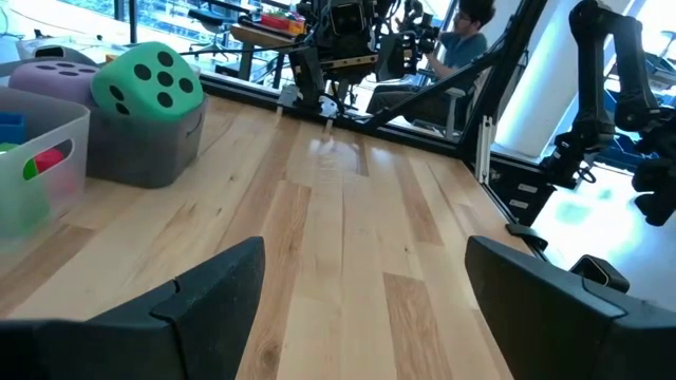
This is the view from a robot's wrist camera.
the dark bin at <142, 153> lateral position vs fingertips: left 21.0 centimeters
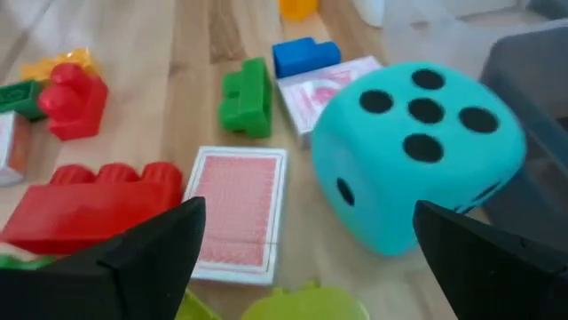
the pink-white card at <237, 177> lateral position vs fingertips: left 4.2 centimeters
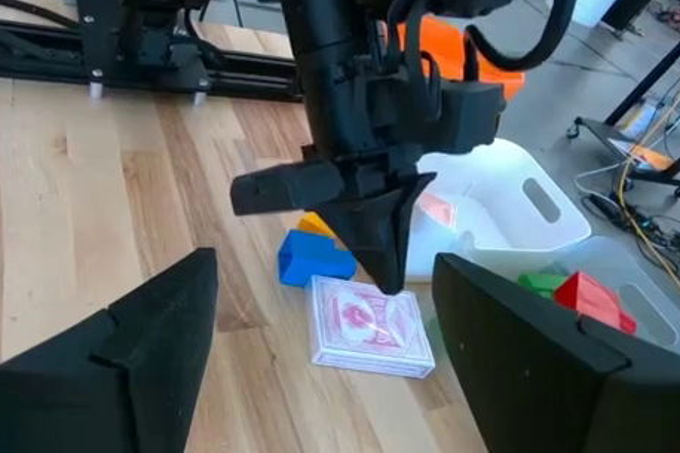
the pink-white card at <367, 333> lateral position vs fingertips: right 5.2 centimeters
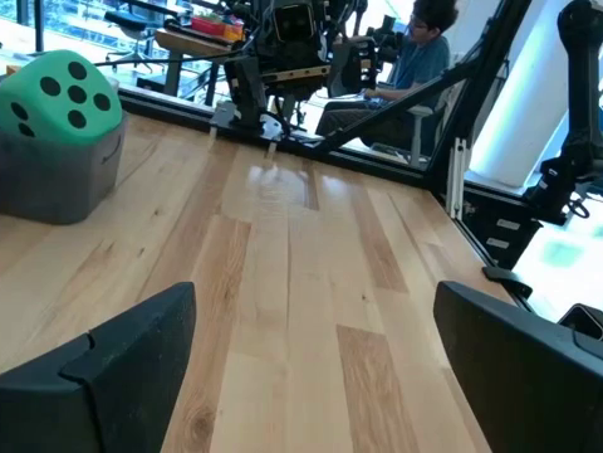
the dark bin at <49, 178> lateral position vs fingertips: left 20.9 centimeters
